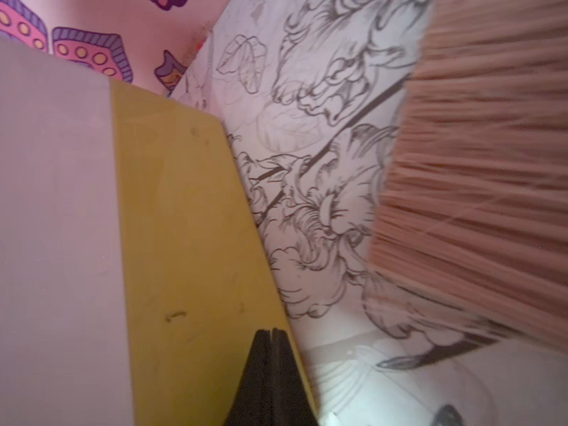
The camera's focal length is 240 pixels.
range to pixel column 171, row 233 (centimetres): 9.7
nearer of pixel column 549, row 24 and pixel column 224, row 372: pixel column 549, row 24
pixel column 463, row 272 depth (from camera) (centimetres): 7.5
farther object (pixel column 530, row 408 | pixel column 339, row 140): pixel column 339, row 140
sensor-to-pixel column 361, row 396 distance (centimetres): 10.2
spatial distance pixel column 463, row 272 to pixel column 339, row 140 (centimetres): 6.8
